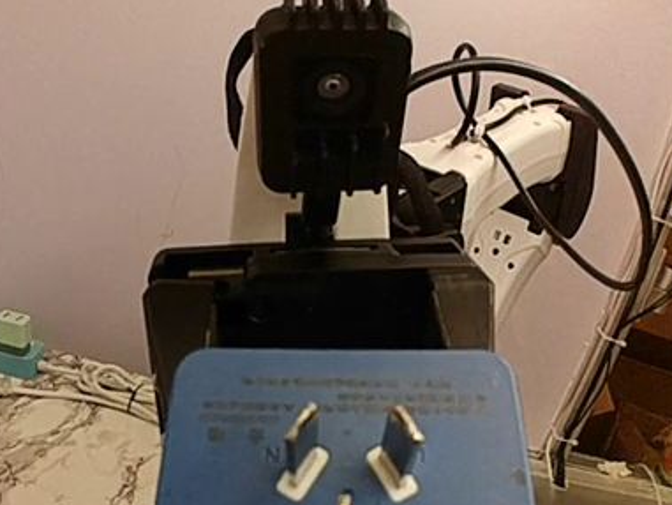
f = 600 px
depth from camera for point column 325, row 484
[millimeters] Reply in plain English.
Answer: Point column 325, row 484 is at a depth of 86 millimeters.
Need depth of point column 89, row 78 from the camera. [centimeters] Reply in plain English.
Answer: Point column 89, row 78 sits 67.1 centimeters from the camera.
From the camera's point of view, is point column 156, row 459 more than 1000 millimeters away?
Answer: Nope.
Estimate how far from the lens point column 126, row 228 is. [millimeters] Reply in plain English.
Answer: Relative to the camera, point column 126, row 228 sits at a depth of 720 millimeters.
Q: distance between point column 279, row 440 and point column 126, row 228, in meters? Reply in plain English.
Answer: Straight-line distance, point column 279, row 440 to point column 126, row 228: 0.682 meters.
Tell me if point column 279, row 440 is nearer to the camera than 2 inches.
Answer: Nope.
